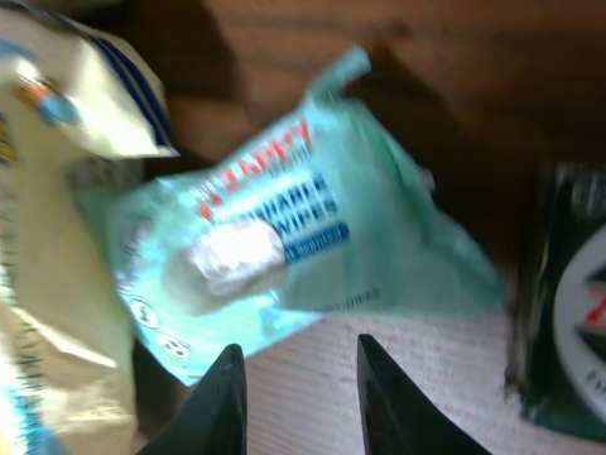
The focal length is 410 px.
Between pixel [552, 263] and pixel [548, 118], how far is it, in cm? Round it.
Answer: 4
Pixel [445, 34] or pixel [552, 263]: which one is nearer the camera?
Answer: pixel [552, 263]
how far is it the mint-green wipes pack @ [265, 253] to pixel [4, 282]
Measure in cm. Round it.
Answer: 7
Estimate the distance from the camera to the mint-green wipes pack @ [265, 253]. Measure in cm. Round it.
Answer: 11
Distance to pixel [90, 171] exceeds distance to pixel [4, 282] by how much, in cm? Round it.
Answer: 3
What depth does the camera see pixel [548, 118] at, in cm? Round it.
Answer: 11
Measure how far pixel [445, 34] and pixel [160, 285] are from each other. Measure in cm. Round it.
Answer: 11
From where this photo was taken, how far away is pixel [160, 285], in cm? Round it.
Answer: 12
